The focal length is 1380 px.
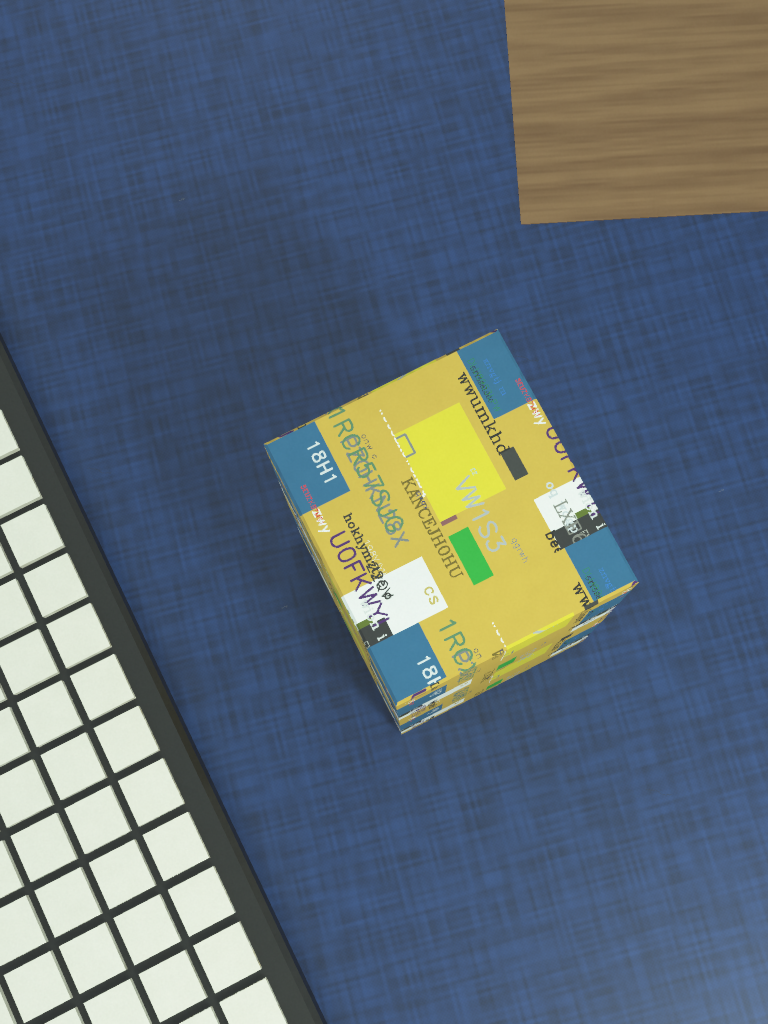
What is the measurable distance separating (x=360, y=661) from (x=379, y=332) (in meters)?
0.118

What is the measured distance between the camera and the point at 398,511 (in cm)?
35.6

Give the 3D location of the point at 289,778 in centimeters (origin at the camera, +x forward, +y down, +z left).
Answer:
(46.1, 8.9, 3.2)

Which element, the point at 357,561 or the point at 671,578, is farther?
the point at 671,578

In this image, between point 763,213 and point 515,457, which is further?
point 763,213

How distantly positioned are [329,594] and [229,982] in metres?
0.130

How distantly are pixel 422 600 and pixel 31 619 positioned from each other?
0.546 feet

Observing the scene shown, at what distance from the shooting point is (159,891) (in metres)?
0.441

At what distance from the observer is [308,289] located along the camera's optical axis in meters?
0.498

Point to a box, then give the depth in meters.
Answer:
[450,529], 0.354 meters

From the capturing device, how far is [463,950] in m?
0.448

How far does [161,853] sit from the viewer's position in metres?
0.440

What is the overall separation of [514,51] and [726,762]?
0.270 meters

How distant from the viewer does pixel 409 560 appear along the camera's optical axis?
1.157 ft

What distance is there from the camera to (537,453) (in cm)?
35.8

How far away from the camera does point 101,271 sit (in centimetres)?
50.2

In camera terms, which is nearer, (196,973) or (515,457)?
(515,457)

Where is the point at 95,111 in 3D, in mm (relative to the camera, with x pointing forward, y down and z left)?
(516, -149, 108)
